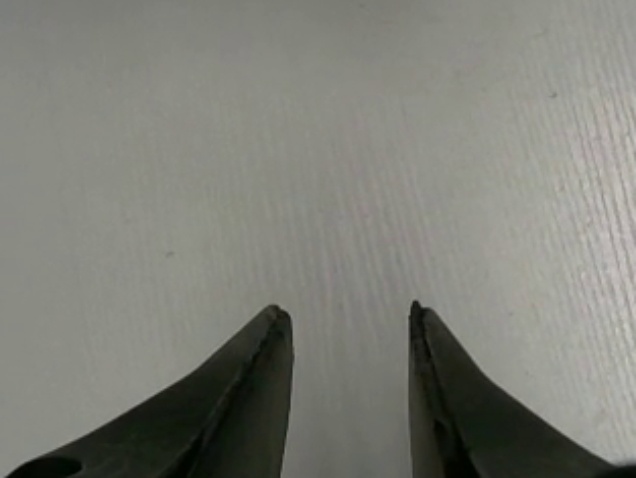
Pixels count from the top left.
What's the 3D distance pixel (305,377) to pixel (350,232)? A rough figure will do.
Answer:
6 cm
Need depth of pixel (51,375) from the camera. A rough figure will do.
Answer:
33 cm
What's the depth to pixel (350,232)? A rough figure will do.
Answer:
30 cm
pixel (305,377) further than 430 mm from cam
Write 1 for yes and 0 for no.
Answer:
0
